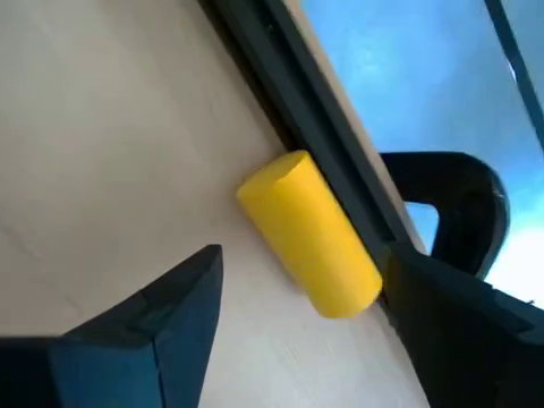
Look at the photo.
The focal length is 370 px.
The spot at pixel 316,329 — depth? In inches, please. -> 6.8 in
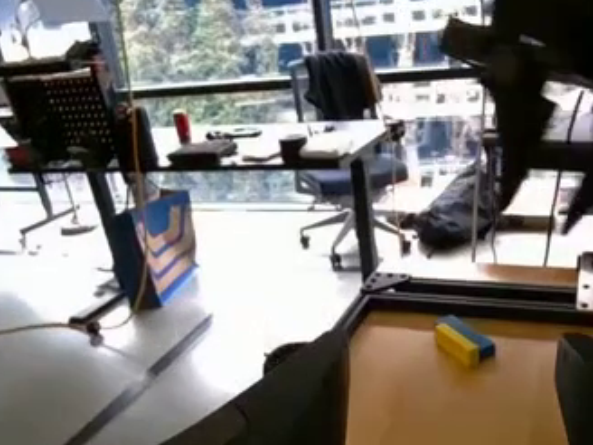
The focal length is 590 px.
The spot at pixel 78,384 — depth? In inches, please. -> 95.8 in
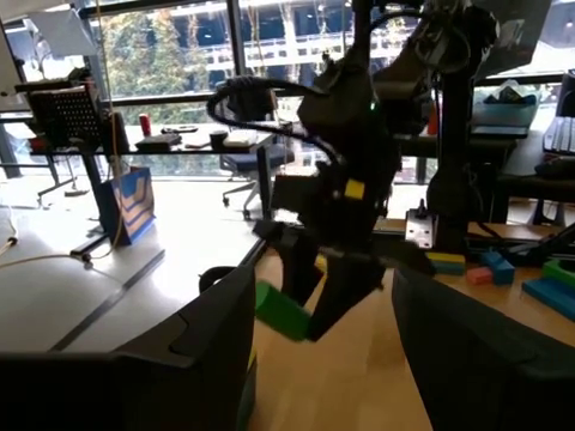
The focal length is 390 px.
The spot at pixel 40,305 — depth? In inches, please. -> 87.2 in
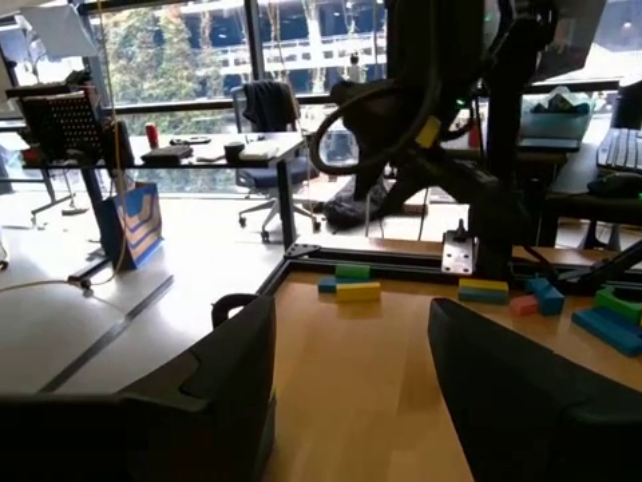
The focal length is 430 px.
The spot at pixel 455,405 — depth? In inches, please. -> 3.5 in
